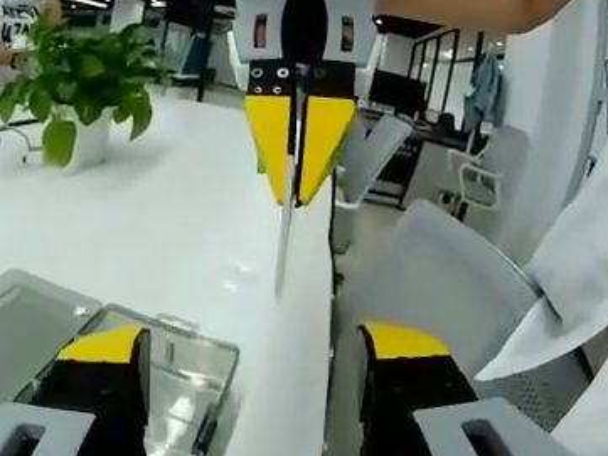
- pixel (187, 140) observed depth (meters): 0.963
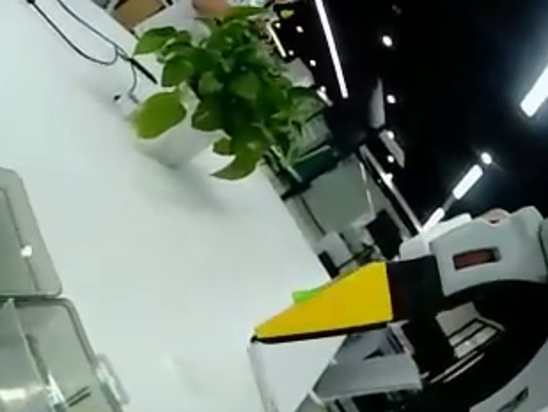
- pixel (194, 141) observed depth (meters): 0.670
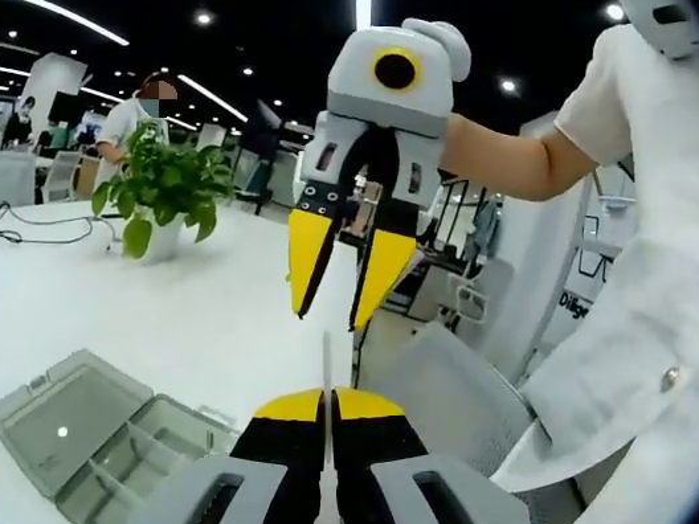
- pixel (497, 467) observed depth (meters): 0.150
